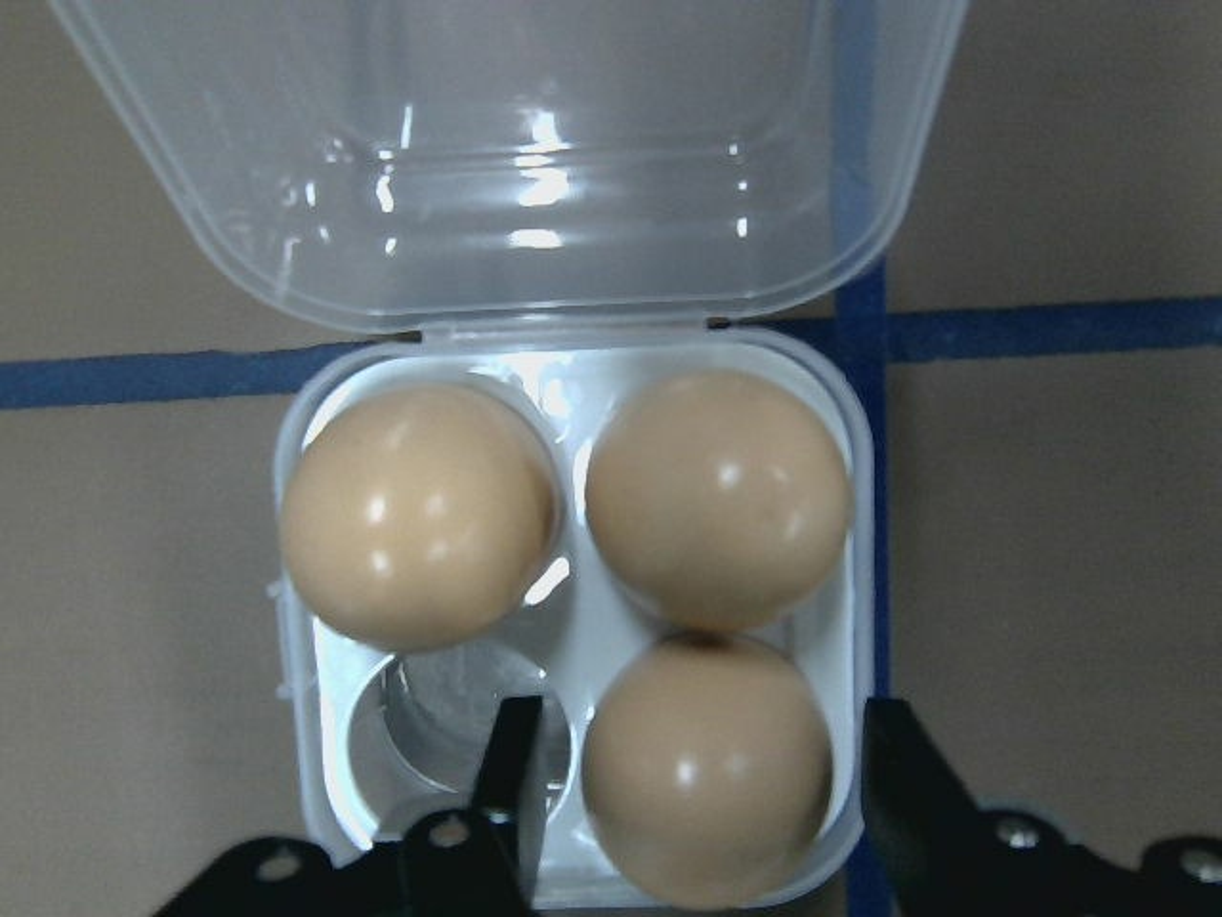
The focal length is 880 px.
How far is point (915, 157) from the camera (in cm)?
17.3
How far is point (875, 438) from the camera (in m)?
0.181
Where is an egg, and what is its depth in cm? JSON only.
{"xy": [707, 772], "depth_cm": 13.2}
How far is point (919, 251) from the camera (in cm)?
17.6
